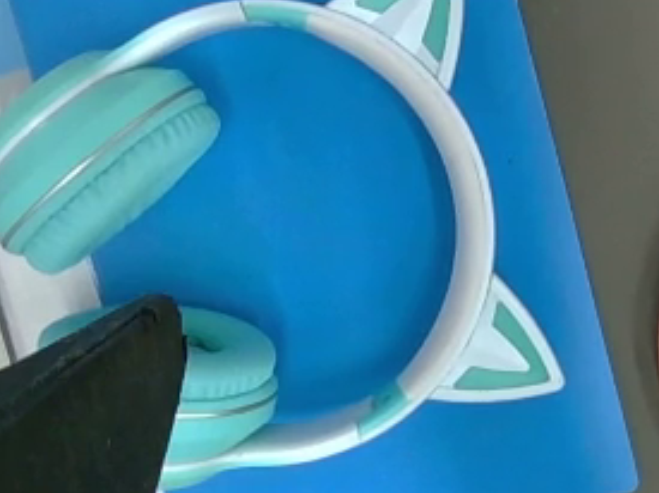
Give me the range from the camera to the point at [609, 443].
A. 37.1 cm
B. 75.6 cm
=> A. 37.1 cm
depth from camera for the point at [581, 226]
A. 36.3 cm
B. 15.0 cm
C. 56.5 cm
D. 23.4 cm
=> A. 36.3 cm
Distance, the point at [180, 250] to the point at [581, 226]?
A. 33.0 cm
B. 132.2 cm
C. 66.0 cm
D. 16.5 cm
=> D. 16.5 cm
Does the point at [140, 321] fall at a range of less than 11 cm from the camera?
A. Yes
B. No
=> B. No
